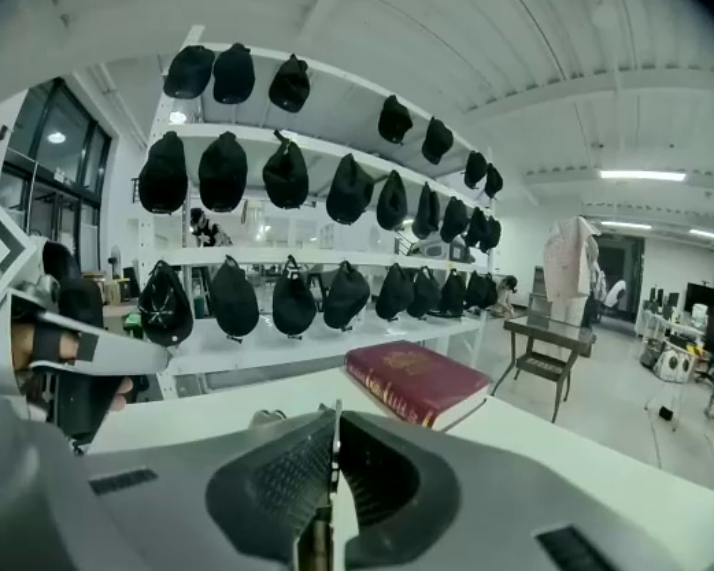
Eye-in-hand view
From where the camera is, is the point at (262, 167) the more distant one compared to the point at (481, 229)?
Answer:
nope
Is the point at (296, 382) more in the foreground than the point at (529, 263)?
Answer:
yep
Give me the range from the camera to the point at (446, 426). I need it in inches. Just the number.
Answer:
9.1
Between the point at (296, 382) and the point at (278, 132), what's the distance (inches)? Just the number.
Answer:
30.0
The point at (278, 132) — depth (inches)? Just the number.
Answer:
23.5
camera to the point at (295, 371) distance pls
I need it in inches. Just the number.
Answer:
57.8
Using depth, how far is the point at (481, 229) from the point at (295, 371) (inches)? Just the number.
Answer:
65.2
